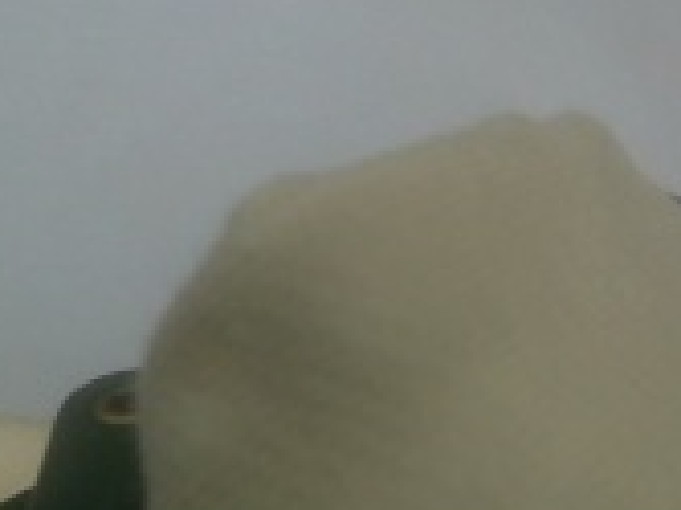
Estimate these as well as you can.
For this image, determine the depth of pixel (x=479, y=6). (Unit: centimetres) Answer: 39.4 centimetres
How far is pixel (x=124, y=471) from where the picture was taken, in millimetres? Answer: 76 millimetres
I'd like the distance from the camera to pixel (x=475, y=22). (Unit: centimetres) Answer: 39.0 centimetres
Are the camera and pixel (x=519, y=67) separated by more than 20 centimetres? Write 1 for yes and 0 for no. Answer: 1
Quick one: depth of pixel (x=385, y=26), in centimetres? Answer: 38.1 centimetres
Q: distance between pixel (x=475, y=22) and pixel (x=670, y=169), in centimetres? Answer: 10.8 centimetres
